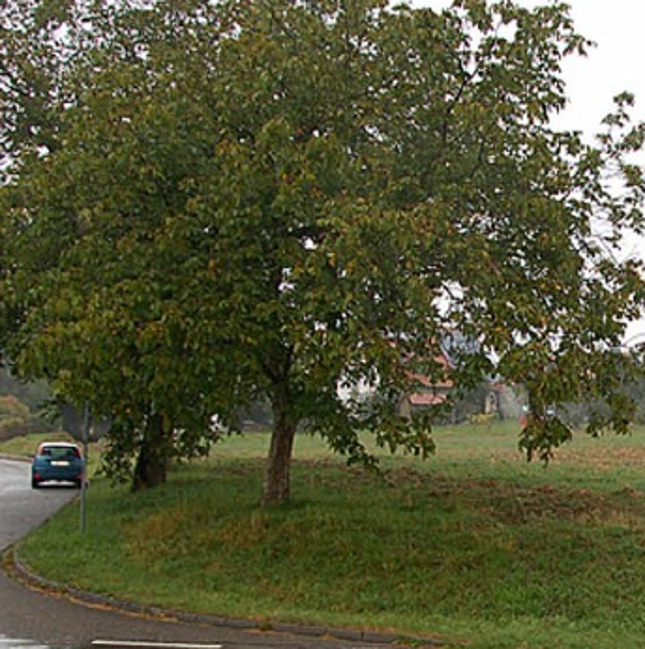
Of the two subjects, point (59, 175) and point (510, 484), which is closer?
point (59, 175)

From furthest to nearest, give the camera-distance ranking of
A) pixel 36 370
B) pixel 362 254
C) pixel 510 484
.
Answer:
1. pixel 510 484
2. pixel 36 370
3. pixel 362 254

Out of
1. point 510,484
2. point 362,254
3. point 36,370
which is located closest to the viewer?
point 362,254

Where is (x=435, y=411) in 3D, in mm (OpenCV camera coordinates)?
(1770, 1360, 16586)

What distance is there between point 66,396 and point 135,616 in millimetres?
3752

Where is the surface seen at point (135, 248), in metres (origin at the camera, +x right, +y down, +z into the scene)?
(-2.88, -1.17, 16.72)

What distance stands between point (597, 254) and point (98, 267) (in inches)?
324

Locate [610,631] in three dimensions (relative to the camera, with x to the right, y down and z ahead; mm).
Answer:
(3906, 4158, 14250)

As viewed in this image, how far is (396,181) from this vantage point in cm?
1645

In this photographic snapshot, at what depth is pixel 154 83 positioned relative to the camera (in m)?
18.3

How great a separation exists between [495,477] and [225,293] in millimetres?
12022

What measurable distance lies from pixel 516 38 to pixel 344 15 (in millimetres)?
2873

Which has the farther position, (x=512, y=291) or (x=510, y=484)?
(x=510, y=484)

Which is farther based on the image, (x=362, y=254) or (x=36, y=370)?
(x=36, y=370)

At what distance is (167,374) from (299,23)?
617cm

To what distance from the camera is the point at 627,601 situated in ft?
50.1

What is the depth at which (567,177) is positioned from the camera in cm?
1714

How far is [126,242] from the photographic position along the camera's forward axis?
1672 centimetres

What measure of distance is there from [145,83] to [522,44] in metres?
6.34

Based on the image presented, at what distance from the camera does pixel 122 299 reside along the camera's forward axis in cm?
1613

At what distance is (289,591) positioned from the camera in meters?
16.0

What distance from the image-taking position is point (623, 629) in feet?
47.0

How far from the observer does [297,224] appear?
678 inches
